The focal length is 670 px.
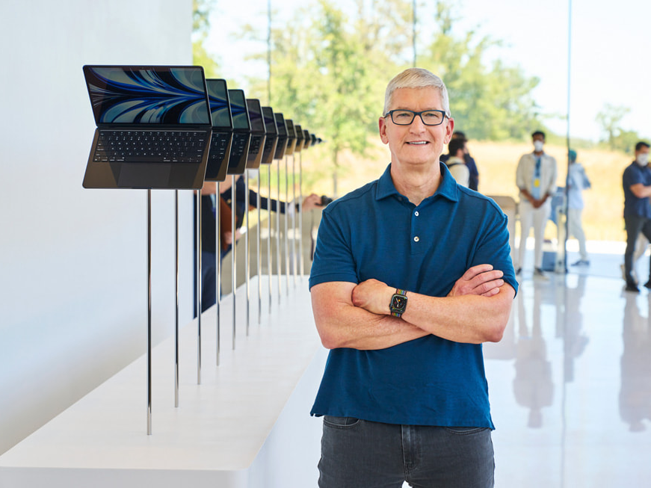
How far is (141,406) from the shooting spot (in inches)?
79.4

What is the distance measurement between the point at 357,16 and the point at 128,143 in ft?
26.4

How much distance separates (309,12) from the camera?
916 cm

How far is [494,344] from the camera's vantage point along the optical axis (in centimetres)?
536

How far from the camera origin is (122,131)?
1760 mm

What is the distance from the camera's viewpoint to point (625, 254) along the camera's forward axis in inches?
320

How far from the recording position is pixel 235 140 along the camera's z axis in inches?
98.3

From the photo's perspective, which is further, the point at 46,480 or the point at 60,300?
the point at 60,300

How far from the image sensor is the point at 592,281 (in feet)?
28.8

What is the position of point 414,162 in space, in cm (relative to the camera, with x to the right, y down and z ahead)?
(20, -18, 150)

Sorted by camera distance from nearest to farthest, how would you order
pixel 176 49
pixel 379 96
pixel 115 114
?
pixel 115 114 → pixel 176 49 → pixel 379 96

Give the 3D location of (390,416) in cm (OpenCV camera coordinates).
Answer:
(14, 37, 143)

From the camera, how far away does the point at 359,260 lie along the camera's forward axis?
1.52 metres

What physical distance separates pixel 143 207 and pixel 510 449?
7.36 ft

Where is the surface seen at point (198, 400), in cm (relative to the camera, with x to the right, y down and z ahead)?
(-40, 49, 207)

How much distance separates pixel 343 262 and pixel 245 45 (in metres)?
8.10

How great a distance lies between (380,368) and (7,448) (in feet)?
4.90

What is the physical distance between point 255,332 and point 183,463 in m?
1.49

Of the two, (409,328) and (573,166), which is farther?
(573,166)

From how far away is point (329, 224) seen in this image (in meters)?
1.53

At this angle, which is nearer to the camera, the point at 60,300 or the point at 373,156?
the point at 60,300

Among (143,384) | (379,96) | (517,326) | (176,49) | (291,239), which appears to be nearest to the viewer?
(143,384)

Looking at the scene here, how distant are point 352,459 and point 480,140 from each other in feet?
28.0
